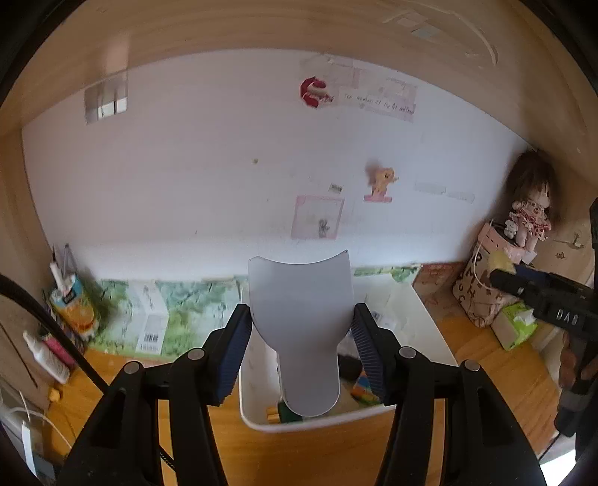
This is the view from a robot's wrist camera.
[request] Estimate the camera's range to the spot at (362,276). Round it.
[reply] I'd estimate 0.42 m.
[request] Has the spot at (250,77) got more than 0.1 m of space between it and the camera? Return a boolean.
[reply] true
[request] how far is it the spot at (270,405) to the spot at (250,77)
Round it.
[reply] Around 0.44 m.
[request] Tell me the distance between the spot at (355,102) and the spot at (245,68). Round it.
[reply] 0.14 m
